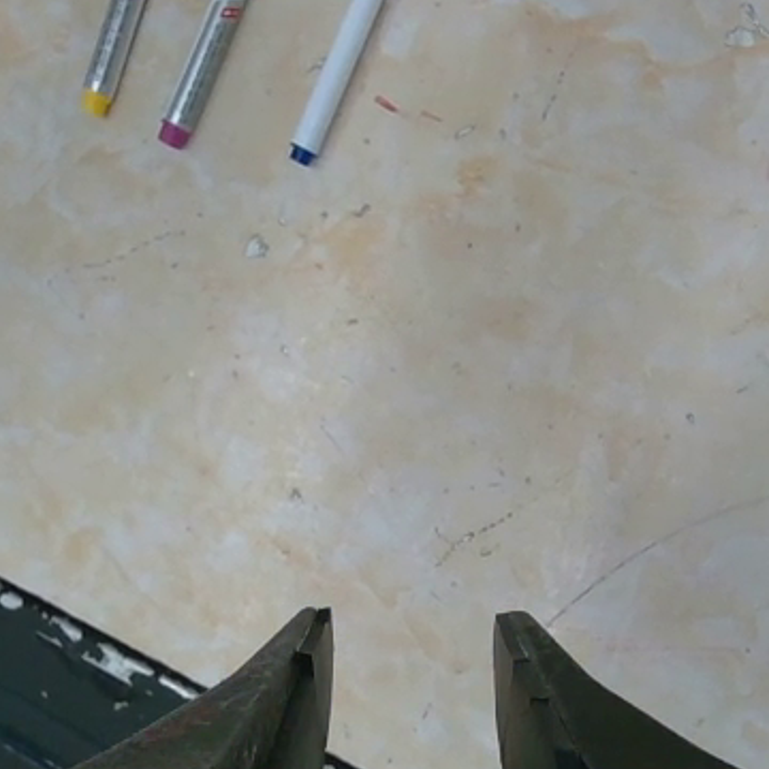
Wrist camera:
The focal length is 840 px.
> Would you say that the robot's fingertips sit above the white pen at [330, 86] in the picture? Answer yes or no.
no
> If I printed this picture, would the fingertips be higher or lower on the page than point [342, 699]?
higher
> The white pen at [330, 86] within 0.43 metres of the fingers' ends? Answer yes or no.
yes
